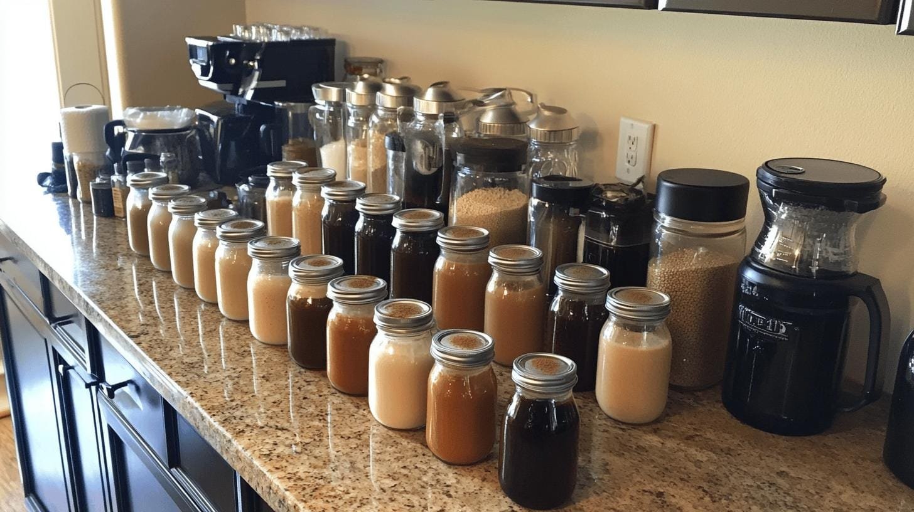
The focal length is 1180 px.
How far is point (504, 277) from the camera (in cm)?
139.4
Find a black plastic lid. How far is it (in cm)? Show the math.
Pixel: (823, 183)
Edges: (755, 174), (884, 194)
Size in the image = √((884 - 755)² + (194 - 174)²) = 131 px
Actual size ≈ 13.6 cm
Depth = focal length × actual size / size in the image = 1180 × 13.6 / 131 = 122.5 cm
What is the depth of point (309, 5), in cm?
232.9
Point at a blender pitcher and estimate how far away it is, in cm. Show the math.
Pixel: (803, 298)
Edges: (781, 432), (825, 161)
Size in the image = √((825 - 781)² + (432 - 161)²) = 275 px
Actual size ≈ 29.6 cm
Depth = focal length × actual size / size in the image = 1180 × 29.6 / 275 = 127.0 cm
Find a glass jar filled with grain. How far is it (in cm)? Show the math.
Pixel: (698, 266)
Edges: (695, 389), (700, 169)
Size in the image = √((700 - 695)² + (389 - 169)²) = 220 px
Actual size ≈ 25.3 cm
Depth = focal length × actual size / size in the image = 1180 × 25.3 / 220 = 135.7 cm
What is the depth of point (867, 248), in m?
1.363
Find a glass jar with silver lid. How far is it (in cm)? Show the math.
Pixel: (400, 363)
Edges: (397, 429), (405, 299)
Size in the image = √((405 - 397)² + (429 - 299)²) = 130 px
Actual size ≈ 14.1 cm
Depth = focal length × actual size / size in the image = 1180 × 14.1 / 130 = 128.0 cm
